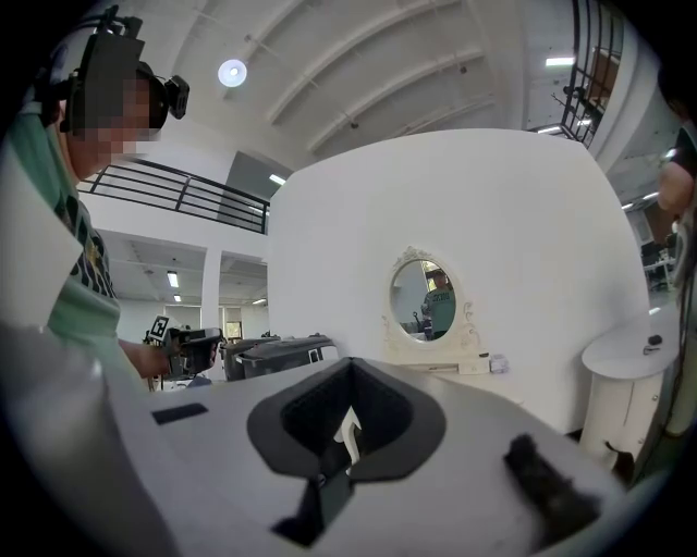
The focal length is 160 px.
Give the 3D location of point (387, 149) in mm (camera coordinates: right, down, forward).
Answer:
(371, -1326, 1415)

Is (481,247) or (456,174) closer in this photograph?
(481,247)

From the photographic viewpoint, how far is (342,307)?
1.490 m

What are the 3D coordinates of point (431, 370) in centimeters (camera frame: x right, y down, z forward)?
(52.8, 60.8, 92.8)

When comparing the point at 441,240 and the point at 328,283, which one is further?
the point at 328,283

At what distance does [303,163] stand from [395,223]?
15.552ft

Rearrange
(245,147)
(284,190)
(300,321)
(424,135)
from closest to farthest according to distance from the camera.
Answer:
1. (424,135)
2. (300,321)
3. (284,190)
4. (245,147)

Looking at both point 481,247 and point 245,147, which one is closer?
point 481,247

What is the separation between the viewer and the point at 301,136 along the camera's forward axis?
4.118 m

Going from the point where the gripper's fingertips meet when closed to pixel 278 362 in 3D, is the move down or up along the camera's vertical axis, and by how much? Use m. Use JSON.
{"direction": "down", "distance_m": 0.463}

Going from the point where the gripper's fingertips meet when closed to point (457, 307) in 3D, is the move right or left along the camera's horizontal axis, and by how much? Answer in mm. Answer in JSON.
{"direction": "right", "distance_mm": 681}

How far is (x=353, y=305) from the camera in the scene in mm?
1416

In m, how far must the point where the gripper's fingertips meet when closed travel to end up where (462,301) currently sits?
1.072

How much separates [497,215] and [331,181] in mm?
1764

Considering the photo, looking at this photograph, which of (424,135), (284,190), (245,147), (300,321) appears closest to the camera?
(424,135)

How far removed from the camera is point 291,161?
13.154 feet

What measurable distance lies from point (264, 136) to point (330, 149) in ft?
6.912

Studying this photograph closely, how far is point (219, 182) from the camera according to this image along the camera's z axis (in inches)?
99.05

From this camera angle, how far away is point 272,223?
8.902 feet

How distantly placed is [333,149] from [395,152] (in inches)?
175.54

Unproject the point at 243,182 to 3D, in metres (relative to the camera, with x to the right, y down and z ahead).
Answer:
(-2.812, -2.506, 3.466)

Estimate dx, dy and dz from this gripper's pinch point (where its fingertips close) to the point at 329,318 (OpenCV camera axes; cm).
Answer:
(-20.7, 34.4, 147.0)

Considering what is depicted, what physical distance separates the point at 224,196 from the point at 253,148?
1905 mm

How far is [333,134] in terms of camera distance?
407.9cm

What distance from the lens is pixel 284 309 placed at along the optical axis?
2.107m

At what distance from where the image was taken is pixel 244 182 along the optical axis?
3.487 metres

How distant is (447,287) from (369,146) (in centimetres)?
172.6
